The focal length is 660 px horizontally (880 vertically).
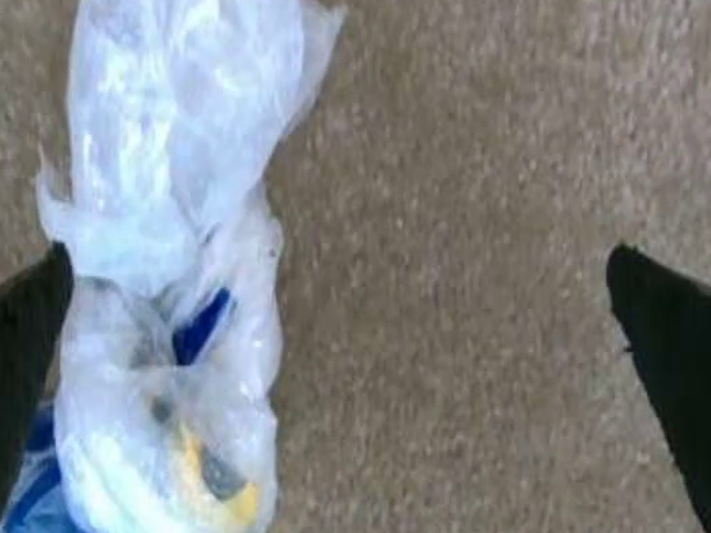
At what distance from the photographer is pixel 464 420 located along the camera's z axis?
9.19 inches

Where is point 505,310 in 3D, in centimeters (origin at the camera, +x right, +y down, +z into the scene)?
(5.1, 1.1, 23.6)

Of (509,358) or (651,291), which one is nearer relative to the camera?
(651,291)

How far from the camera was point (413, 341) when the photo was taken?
0.231 metres

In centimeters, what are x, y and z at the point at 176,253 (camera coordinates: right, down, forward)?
(-4.5, -0.2, 16.3)

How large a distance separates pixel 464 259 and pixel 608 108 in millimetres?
65

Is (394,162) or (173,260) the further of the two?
(394,162)

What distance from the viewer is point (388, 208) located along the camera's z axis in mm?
230

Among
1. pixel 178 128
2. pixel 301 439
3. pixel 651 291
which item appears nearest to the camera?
pixel 651 291

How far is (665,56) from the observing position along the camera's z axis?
0.801ft

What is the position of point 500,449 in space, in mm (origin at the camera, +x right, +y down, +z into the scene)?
(50, 48, 235)

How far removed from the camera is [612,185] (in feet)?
0.791

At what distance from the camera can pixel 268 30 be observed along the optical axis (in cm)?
16.1

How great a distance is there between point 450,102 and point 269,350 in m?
0.096

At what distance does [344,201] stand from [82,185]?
97 mm

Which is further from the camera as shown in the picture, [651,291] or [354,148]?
[354,148]

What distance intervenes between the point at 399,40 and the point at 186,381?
11.9 centimetres

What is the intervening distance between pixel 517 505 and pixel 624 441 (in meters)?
0.042

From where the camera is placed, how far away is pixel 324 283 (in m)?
0.226

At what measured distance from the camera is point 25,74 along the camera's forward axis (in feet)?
0.678

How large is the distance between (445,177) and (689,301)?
132 mm

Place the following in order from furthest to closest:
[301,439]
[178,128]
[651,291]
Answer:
[301,439], [178,128], [651,291]

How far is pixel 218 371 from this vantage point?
0.568ft
